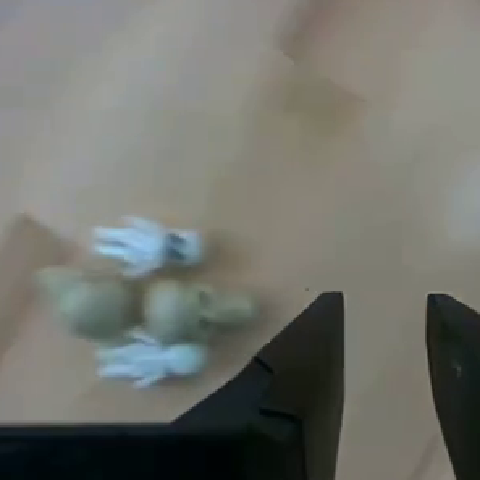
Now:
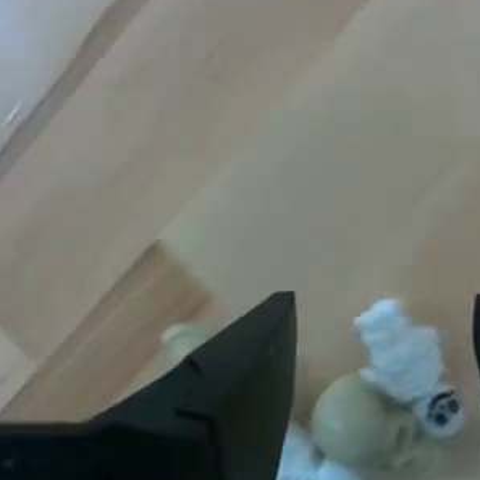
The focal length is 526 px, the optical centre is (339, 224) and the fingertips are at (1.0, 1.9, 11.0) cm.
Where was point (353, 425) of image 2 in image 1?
[177, 314]
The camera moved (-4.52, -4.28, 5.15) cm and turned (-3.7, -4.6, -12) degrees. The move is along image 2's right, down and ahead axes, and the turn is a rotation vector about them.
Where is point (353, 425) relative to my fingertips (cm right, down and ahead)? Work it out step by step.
In image 1: (177, 314)
Lens distortion: small
Without the rotation = (177, 314) rotated by (3.7, 4.6, 12) degrees = (212, 248)
Disparity in y = 248 − 425 = -177 px
Pixels from centre = 248 − 224 = 24 px
Depth = (focal length × move down − pixels from centre × move ahead) ÷ disparity = (526 × (-4.28) − 24 × 5.15) ÷ (-177) = (-2251.28 − 123.6) ÷ (-177) = -2374.88 ÷ (-177) = 13.4 cm
Right of the camera = (x − centre x) × depth ÷ focal length = (353 − 339) × 13.4 ÷ 526 = 0.4 cm
Down from the camera = (y − centre y) × depth ÷ focal length = (425 − 224) × 13.4 ÷ 526 = 5.1 cm
Offset = (right, down, depth) − fingertips = (0.4, 5.1, 13.4) − (1.0, 1.9, 11.0) = (-0.6, 3.2, 2.4) cm
Is that point where the fingertips would close? no
